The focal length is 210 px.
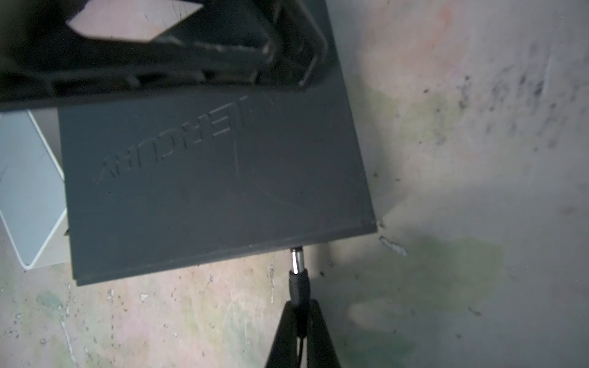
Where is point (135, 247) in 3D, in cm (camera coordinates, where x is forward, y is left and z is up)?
(9.4, 7.5, -2.4)

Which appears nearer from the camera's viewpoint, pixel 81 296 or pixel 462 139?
pixel 462 139

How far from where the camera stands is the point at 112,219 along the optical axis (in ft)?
0.32

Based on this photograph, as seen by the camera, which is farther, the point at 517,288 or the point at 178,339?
the point at 178,339

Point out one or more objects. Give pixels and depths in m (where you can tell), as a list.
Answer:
- switch (207, 191): 0.087 m
- plug (298, 280)

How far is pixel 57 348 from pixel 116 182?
16.8 cm

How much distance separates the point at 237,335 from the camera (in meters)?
0.11

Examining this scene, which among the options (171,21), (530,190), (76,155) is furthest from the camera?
(171,21)

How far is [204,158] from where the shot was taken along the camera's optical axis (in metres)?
0.09

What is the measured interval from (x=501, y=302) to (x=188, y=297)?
0.15m

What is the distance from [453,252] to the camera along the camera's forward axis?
8.2 centimetres

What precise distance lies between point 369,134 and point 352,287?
6.4cm

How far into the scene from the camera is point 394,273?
3.45 inches

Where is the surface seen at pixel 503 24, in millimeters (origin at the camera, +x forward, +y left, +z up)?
(79, -77, 60)

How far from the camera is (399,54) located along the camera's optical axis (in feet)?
0.29

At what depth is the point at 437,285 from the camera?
8.3 cm

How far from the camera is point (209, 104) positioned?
88 mm

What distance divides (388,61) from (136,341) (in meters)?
0.21
